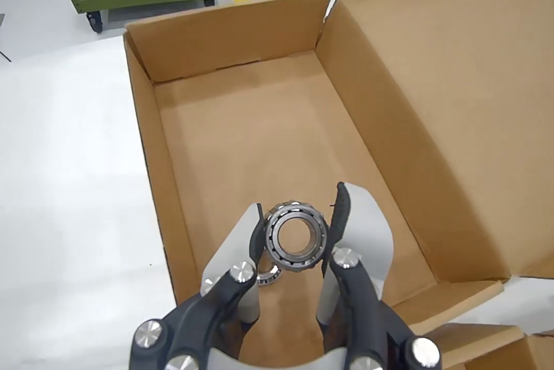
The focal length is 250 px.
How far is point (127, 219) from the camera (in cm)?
22.5
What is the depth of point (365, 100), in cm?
24.6
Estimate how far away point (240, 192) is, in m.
0.235
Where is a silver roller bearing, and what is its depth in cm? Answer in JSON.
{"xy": [296, 261], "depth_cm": 12.0}
